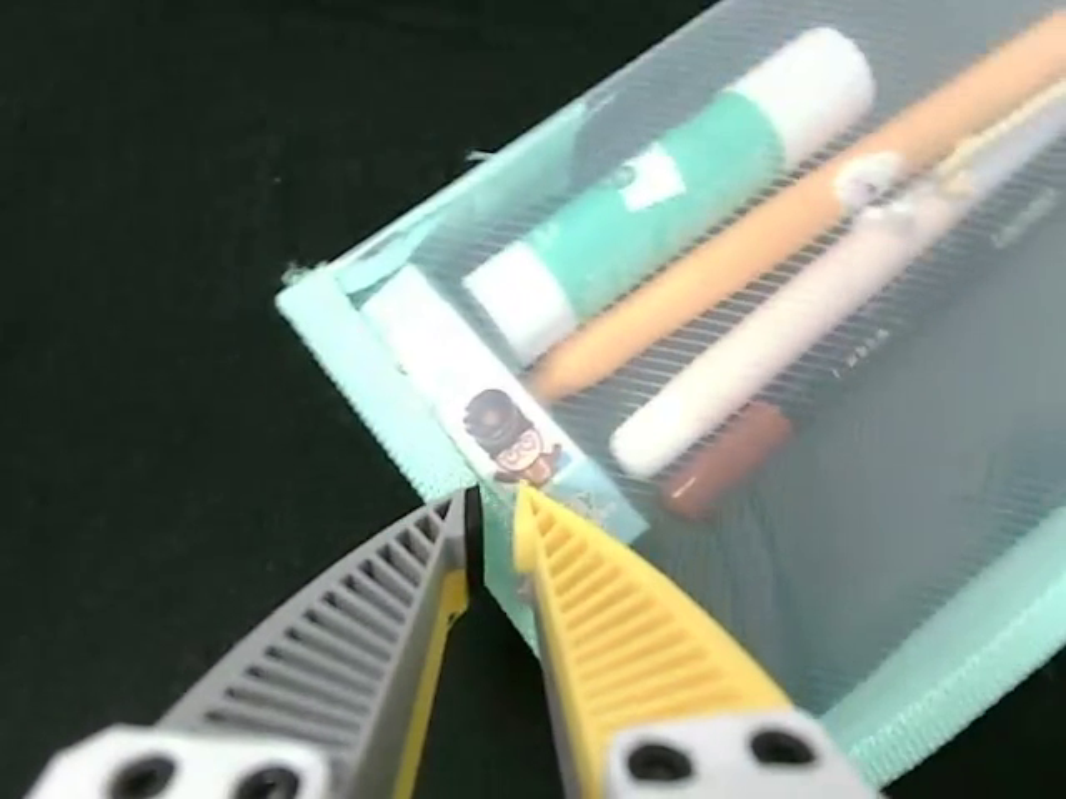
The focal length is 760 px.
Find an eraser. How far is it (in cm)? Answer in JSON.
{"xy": [450, 358], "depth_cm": 13.6}
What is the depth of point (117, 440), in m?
0.145
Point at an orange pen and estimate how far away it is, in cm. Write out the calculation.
Position in the image: (800, 207)
Edge pixels: (789, 187), (822, 236)
Size in the image = sqrt((822 - 789)**2 + (236 - 187)**2) = 59 px
True size ~ 1.1 cm
Depth = focal length * true size / size in the image = 760 * 1.1 / 59 = 14.2 cm
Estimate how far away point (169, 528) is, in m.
0.143
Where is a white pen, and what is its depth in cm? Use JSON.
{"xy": [783, 358], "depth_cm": 14.3}
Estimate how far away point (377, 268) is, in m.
0.139
